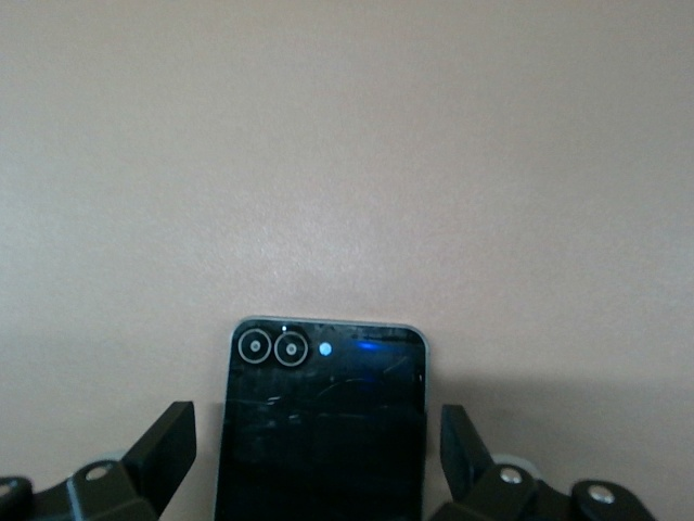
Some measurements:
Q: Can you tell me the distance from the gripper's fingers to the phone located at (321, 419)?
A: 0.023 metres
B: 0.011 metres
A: B
